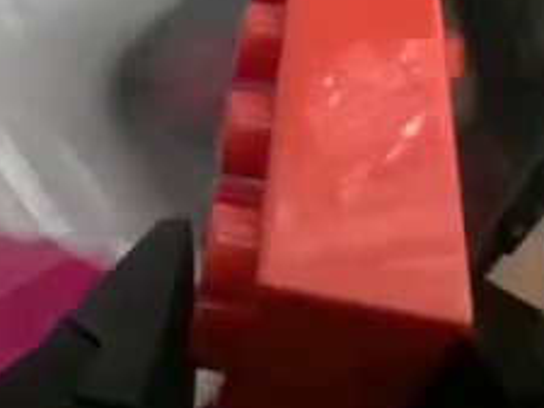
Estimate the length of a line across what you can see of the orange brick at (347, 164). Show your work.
Real span: about 2.4 cm
Edge pixels: (222, 148), (459, 180)
Apparent span = sqrt((459 - 222)^2 + (180 - 148)^2) = 239 px
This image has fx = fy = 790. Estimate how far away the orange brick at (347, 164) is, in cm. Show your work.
Distance = focal length * real span / apparent span = 790 * 2.4 / 239 = 7.9 cm
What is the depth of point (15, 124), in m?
0.273
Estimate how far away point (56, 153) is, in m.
0.285
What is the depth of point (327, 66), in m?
0.087
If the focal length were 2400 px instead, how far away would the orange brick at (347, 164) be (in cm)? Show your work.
Distance = focal length * real span / apparent span = 2400 * 2.4 / 239 = 24.1 cm
